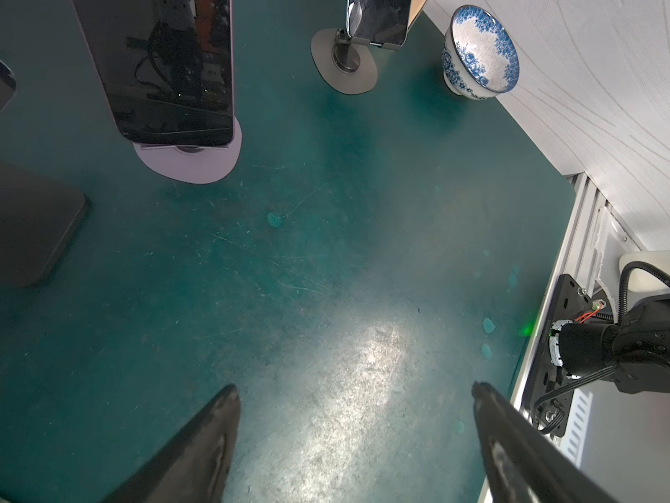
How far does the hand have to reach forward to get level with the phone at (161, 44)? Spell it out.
one hundred twenty-five millimetres
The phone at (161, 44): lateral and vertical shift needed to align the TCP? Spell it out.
one hundred six millimetres to the left and one hundred nine millimetres up
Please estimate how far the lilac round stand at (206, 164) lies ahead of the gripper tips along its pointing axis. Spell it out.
one hundred ninety-five millimetres
